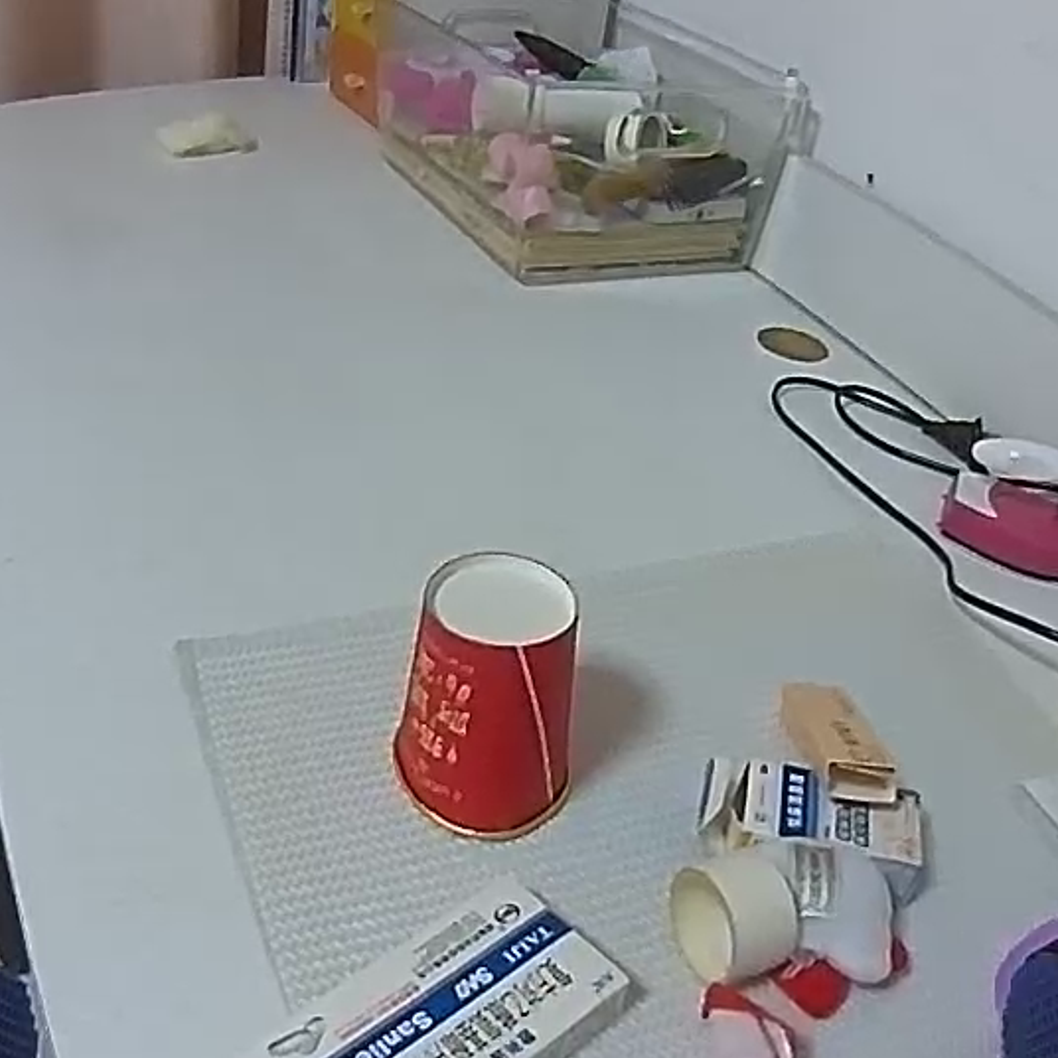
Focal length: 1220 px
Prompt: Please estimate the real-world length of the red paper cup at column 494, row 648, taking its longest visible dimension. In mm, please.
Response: Roughly 98 millimetres.

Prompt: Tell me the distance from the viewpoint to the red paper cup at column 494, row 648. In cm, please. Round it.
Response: That's 39 centimetres.

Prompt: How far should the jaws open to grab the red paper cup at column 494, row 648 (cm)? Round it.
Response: Somewhere near 5 centimetres.

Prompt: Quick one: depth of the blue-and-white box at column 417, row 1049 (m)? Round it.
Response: The camera is 0.34 metres from the blue-and-white box at column 417, row 1049.

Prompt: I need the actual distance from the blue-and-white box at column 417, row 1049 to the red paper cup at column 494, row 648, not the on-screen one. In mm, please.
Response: Just about 128 millimetres.

